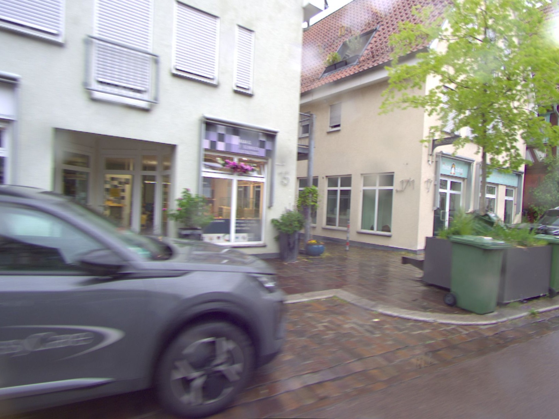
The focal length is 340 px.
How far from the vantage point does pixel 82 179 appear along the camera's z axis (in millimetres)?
8441

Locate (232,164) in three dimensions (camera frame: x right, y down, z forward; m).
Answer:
(-1.05, -0.98, 7.82)

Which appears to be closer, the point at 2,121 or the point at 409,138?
the point at 2,121

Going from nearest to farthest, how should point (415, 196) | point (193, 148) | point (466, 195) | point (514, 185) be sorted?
point (193, 148)
point (415, 196)
point (466, 195)
point (514, 185)

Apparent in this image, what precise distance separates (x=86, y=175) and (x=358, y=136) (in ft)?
28.6

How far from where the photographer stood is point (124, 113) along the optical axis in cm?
649

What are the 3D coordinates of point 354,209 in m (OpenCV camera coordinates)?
(2.76, -0.01, 12.54)

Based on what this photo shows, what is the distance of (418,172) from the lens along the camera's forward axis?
10.5m

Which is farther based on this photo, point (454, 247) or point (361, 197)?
point (361, 197)

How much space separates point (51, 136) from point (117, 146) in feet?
4.62

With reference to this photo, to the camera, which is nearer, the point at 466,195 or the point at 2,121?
the point at 2,121

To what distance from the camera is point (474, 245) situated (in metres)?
4.83

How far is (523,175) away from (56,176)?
1801 centimetres

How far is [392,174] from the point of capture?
1120 cm

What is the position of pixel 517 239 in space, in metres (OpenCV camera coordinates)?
(3.98, 0.48, 5.59)

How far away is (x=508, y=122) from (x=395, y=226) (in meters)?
5.47

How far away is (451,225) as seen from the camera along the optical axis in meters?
6.12

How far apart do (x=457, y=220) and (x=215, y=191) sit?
774 centimetres

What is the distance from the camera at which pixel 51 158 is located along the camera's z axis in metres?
7.19

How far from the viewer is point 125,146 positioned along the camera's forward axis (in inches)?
325

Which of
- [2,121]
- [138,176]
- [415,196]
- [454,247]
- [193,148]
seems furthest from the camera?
[415,196]

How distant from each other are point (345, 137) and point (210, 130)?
6.89 metres

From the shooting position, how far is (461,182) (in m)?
12.1
